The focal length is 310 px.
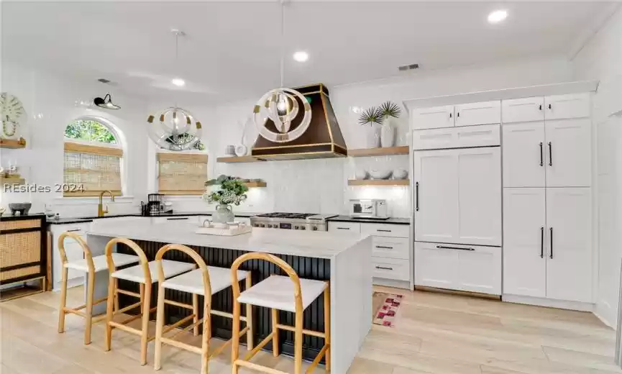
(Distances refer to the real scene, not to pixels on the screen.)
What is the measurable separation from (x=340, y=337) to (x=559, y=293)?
8.74 ft

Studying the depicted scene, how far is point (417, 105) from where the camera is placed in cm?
382

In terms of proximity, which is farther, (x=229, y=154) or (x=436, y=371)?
(x=229, y=154)

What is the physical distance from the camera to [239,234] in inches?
103

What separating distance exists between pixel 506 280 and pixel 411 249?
1.03m

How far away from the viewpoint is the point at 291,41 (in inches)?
128

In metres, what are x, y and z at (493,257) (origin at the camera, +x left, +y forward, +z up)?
(-2.03, 3.43, -0.79)

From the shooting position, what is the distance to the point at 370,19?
284 cm

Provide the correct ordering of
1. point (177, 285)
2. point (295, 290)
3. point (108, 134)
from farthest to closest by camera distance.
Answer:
point (108, 134) → point (177, 285) → point (295, 290)

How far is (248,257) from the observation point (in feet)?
5.87

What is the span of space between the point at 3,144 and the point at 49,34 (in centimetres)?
148

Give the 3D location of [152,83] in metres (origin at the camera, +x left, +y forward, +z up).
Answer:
(2.36, 4.57, 1.53)

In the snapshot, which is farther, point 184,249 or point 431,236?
point 431,236

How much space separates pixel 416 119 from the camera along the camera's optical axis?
3809mm

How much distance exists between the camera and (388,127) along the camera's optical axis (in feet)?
14.1

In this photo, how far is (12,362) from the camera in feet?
7.30

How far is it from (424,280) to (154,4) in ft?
13.0

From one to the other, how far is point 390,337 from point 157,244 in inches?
89.9

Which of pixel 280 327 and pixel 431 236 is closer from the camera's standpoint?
pixel 280 327

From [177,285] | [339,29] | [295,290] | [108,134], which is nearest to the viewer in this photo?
[295,290]

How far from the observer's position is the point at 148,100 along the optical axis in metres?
5.40

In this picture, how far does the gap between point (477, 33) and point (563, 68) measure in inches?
55.5

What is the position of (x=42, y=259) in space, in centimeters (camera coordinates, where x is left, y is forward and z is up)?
(324, 372, -87)
